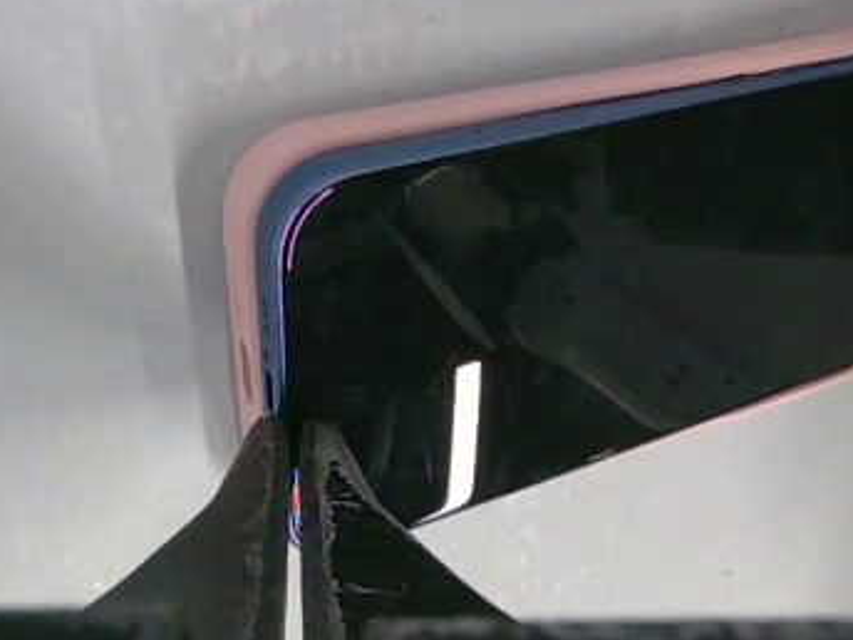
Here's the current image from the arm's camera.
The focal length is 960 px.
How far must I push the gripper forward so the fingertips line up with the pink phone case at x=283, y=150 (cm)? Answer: 2.7 cm
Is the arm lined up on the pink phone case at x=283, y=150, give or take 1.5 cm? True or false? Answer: False
